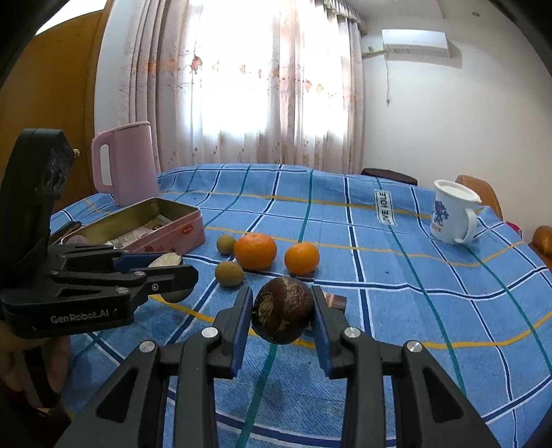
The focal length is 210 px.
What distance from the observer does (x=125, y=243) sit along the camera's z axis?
0.903ft

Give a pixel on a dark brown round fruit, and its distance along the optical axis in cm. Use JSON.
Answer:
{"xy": [283, 310], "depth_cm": 9.7}

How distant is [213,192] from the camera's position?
475mm

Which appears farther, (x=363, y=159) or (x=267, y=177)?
(x=363, y=159)

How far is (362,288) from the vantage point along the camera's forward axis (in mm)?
201

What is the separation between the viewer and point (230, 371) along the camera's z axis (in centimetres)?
6.4

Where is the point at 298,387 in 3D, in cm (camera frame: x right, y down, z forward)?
(1.4, 9.9, 11.3)

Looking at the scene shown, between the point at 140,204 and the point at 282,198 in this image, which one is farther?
the point at 282,198

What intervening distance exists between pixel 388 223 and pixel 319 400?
0.34 metres

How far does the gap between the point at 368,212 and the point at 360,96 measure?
2.27 meters

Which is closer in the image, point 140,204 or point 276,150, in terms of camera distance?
point 140,204

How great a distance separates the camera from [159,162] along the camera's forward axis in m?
0.98

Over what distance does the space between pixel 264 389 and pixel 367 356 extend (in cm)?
8.6

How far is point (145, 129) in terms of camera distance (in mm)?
413

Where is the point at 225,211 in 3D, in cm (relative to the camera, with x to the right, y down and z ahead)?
(-10.0, -4.8, 39.0)

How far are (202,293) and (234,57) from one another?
145.7cm

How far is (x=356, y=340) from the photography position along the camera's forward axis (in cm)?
7.2

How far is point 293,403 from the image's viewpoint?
4.04 inches
